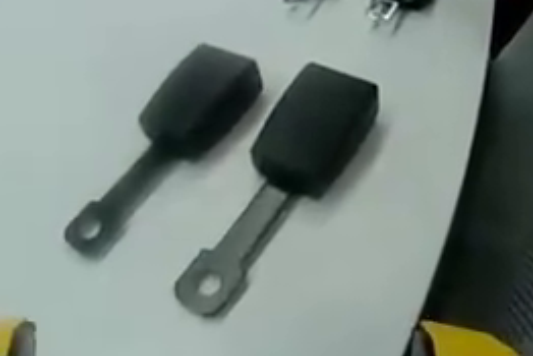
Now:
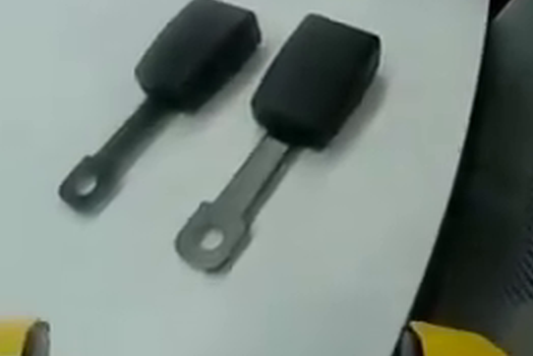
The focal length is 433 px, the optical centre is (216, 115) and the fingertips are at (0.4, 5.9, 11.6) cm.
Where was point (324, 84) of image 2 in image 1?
[322, 134]
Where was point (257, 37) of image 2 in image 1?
[258, 85]
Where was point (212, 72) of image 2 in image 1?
[215, 120]
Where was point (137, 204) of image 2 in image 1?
[139, 249]
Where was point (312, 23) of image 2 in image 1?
[311, 72]
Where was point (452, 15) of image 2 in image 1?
[452, 58]
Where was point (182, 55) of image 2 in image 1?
[185, 104]
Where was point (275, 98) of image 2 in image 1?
[274, 147]
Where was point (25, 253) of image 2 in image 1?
[29, 291]
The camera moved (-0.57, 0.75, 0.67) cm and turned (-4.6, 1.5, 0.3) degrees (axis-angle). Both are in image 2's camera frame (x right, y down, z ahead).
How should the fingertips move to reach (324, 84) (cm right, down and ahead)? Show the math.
In image 1: (322, 134)
Lens distortion: small
Without the rotation = (322, 134) rotated by (4.6, -1.5, -0.3) degrees = (310, 99)
Disparity in y = 99 - 84 = 15 px
Pixels from centre = 99 - 115 = -16 px
Depth = (focal length * move down - pixels from centre * move ahead) / disparity = (433 * 0.75 - (-16) * 0.67) / 15 = (324.75 - (-10.72)) / 15 = 335.47 / 15 = 22.4 cm
Right of the camera = (x - centre x) * depth / focal length = (324 - 216) * 22.4 / 433 = 5.6 cm
Down from the camera = (y - centre y) * depth / focal length = (84 - 115) * 22.4 / 433 = -1.6 cm
Offset = (right, down, depth) - fingertips = (5.6, -1.6, 22.4) - (0.4, 5.9, 11.6) = (5.2, -7.5, 10.8) cm
Is that point where the fingertips would close? no
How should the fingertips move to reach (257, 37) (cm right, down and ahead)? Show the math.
In image 1: (258, 85)
Lens distortion: small
Without the rotation = (258, 85) rotated by (4.6, -1.5, -0.3) degrees = (247, 50)
Disparity in y = 50 - 37 = 13 px
Pixels from centre = 50 - 115 = -65 px
Depth = (focal length * move down - pixels from centre * move ahead) / disparity = (433 * 0.75 - (-65) * 0.67) / 13 = (324.75 - (-43.55)) / 13 = 368.3 / 13 = 28.3 cm
Right of the camera = (x - centre x) * depth / focal length = (257 - 216) * 28.3 / 433 = 2.7 cm
Down from the camera = (y - centre y) * depth / focal length = (37 - 115) * 28.3 / 433 = -5.1 cm
Offset = (right, down, depth) - fingertips = (2.7, -5.1, 28.3) - (0.4, 5.9, 11.6) = (2.3, -11.0, 16.7) cm
Is that point where the fingertips would close? no
